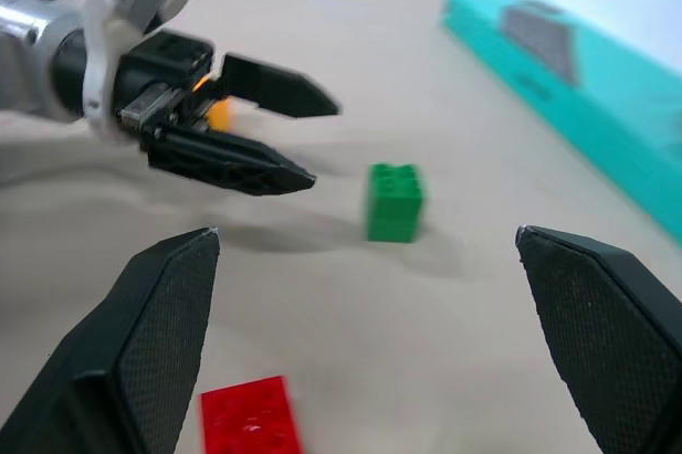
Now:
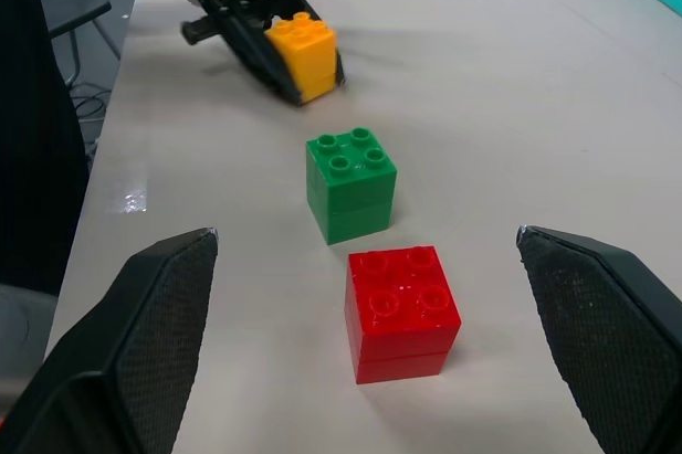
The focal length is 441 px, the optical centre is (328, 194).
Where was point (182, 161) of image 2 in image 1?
[49, 277]
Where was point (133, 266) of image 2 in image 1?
on the gripper
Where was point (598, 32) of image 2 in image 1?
[457, 118]
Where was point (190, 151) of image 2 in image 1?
[58, 264]
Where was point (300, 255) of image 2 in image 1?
hidden
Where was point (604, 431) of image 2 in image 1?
on the gripper
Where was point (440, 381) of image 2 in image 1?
out of view
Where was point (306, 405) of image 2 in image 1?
out of view
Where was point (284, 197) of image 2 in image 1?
hidden
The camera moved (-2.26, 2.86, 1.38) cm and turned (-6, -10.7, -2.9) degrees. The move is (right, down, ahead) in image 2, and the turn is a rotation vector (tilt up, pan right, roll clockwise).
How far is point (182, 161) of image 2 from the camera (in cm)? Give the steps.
Match in image 1: (49, 277)
Lens distortion: small
Corrected for the turn = (49, 277) rotated by (6, 10.7, 2.9) degrees = (153, 214)
Parallax in y = 214 - 161 = 53 px
Pixels from centre = 214 - 194 = 20 px
Depth = (focal length * move down - pixels from centre * move ahead) / parallax = (441 * 2.86 - 20 * 1.38) / 53 = (1261.26 - 27.6) / 53 = 1233.66 / 53 = 23.3 cm
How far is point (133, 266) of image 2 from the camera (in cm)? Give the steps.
Match in image 1: it moves with the camera, so can't triangulate
Depth: about 7.3 cm
